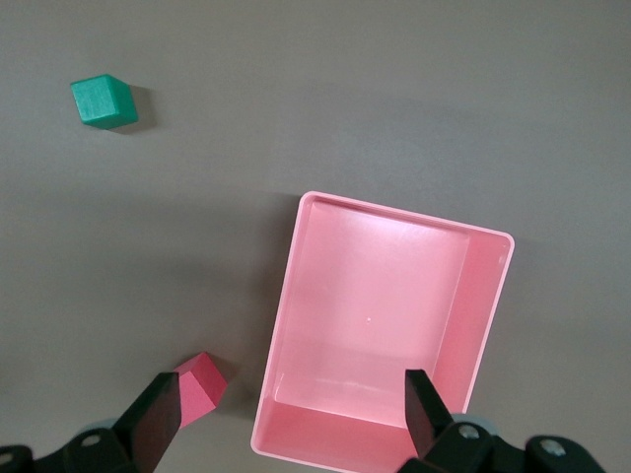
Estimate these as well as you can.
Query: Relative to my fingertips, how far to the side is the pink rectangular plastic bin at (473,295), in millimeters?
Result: Something like 208 millimeters to the right.
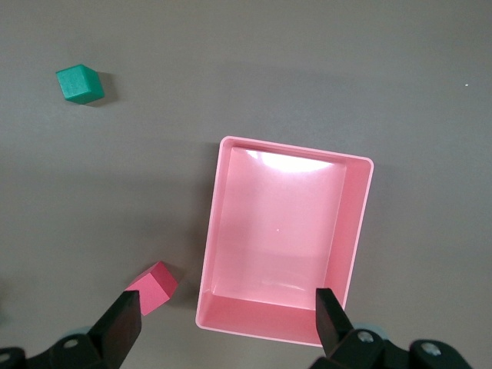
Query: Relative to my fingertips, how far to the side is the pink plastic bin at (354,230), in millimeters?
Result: Something like 186 millimeters to the right.
